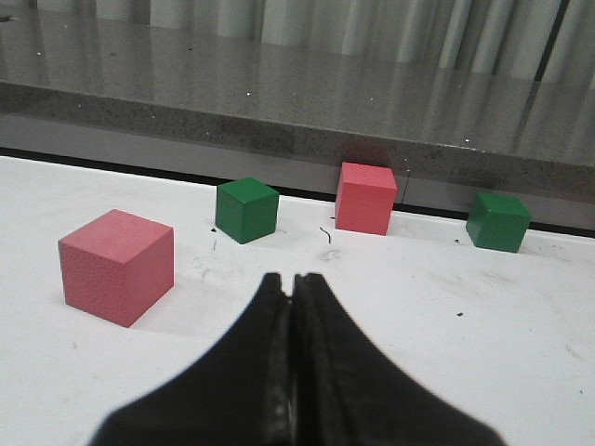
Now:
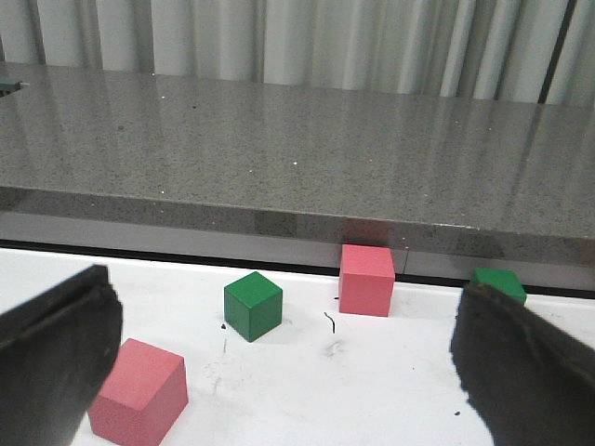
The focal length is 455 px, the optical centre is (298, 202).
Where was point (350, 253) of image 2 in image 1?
[351, 167]
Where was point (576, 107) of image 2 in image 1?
[572, 86]
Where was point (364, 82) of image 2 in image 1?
[363, 48]
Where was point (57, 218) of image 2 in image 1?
[39, 121]
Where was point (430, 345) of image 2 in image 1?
[430, 260]
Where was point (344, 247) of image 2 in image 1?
[344, 164]
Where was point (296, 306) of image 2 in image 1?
[290, 220]
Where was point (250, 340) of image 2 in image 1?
[242, 242]
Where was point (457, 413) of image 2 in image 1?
[460, 314]
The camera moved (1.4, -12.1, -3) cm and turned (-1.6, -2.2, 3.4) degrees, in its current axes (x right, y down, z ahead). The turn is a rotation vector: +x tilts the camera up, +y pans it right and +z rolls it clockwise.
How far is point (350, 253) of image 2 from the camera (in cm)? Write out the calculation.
Same point in image 1: (351, 167)
Lens distortion: small
Without the rotation = (351, 167) rotated by (1.6, 2.2, -3.4) degrees = (366, 150)
Disparity in y = 150 − 253 = -103 px
Pixels from centre = 150 − 202 = -52 px
Depth = (focal length × move down − pixels from centre × move ahead) ÷ disparity = (455 × (-12.1) − (-52) × (-3)) ÷ (-103) = (-5505.5 − 156) ÷ (-103) = -5661.5 ÷ (-103) = 55.0 cm
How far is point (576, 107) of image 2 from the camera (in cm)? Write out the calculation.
Same point in image 1: (572, 86)
Lens distortion: small
Without the rotation = (572, 86) rotated by (1.6, 2.2, -3.4) degrees = (591, 52)
Disparity in y = 52 − 107 = -55 px
Pixels from centre = 52 − 202 = -150 px
Depth = (focal length × move down − pixels from centre × move ahead) ÷ disparity = (455 × (-12.1) − (-150) × (-3)) ÷ (-55) = (-5505.5 − 450) ÷ (-55) = -5955.5 ÷ (-55) = 108.3 cm
